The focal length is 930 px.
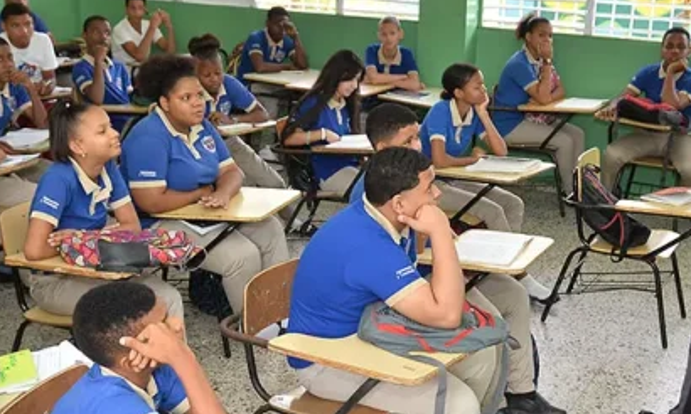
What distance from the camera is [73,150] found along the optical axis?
3442mm

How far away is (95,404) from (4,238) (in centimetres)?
173

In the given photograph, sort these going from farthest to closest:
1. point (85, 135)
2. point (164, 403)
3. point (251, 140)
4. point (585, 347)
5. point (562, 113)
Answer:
point (251, 140) → point (562, 113) → point (585, 347) → point (85, 135) → point (164, 403)

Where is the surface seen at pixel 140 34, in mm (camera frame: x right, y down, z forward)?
(-1648, -1388, 7653)

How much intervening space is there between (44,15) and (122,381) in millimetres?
6919

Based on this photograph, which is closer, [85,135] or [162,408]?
[162,408]

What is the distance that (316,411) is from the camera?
2.60 metres

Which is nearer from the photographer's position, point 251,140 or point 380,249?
point 380,249

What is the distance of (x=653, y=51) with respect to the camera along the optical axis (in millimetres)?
6227

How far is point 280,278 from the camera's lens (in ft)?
9.72

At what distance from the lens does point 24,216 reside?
11.5ft

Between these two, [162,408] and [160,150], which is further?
[160,150]

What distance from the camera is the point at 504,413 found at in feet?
11.0

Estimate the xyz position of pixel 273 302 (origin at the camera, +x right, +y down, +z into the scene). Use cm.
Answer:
(-23, 30, 294)

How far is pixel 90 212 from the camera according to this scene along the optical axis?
349cm

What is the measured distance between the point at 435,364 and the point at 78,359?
930mm

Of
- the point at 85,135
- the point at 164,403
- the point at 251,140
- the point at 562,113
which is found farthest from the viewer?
the point at 251,140

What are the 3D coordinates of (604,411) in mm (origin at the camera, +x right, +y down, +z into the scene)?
(995, 787, 3511)

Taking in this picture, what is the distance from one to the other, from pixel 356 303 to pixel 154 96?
2268 mm

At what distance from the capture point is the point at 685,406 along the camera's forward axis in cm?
293

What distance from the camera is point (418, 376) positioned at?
231cm

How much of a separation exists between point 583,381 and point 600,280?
3.99 feet

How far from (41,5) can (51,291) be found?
17.6 ft
